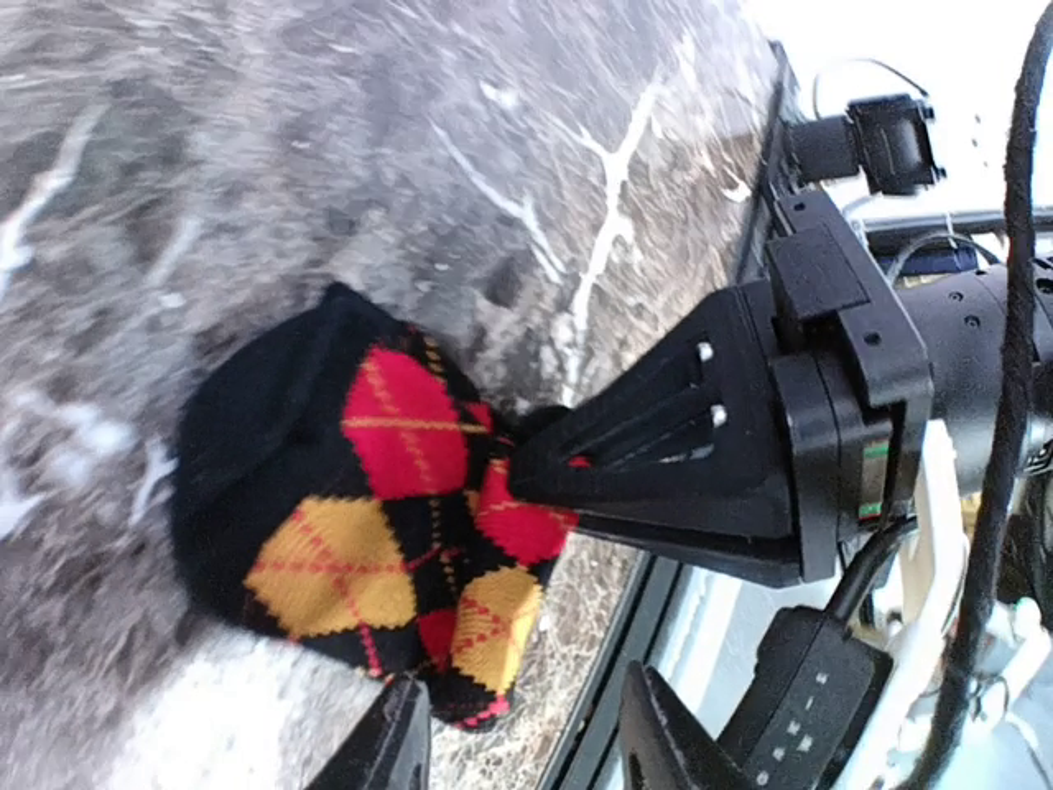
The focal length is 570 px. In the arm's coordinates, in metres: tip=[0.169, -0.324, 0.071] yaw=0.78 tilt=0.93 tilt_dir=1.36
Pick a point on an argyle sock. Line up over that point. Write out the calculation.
Argyle sock: at (349, 525)
Going straight down, the gripper lands at: (364, 622)
Gap right in the image: about -0.002 m
Gap up in the image: about 0.024 m
Image right, in the arm's axes = (cos(yaw), sin(yaw)) = (cos(0.78), sin(0.78)) = (0.711, 0.703)
Image up, in the arm's axes = (-sin(yaw), cos(yaw)) = (-0.703, 0.711)
Move = gap right * image right + gap up * image up = -0.002 * (0.711, 0.703) + 0.024 * (-0.703, 0.711) = (-0.018, 0.016) m
Target = tip + move = (0.169, -0.324) + (-0.018, 0.016) = (0.151, -0.308) m
Distance to move = sqrt((-0.018)^2 + 0.016^2) = 0.024 m
Lined up already (within 0.02 m)? 0.024 >= 0.02, so no
